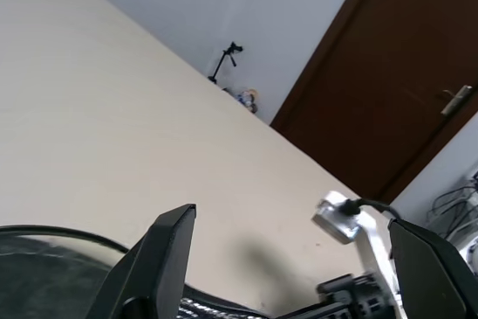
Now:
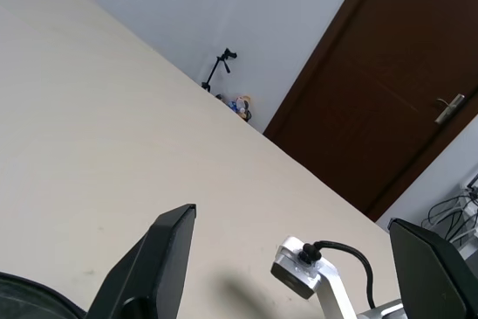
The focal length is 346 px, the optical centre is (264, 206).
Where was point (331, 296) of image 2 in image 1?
moved
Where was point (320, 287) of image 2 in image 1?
moved
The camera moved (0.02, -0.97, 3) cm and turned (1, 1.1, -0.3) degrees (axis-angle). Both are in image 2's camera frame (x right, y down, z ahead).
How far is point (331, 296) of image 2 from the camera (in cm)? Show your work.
Same point in image 1: it moved, so can't triangulate
Estimated depth ≈ 27.7 cm
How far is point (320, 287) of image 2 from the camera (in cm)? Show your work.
Same point in image 1: it moved, so can't triangulate
Estimated depth ≈ 28.9 cm
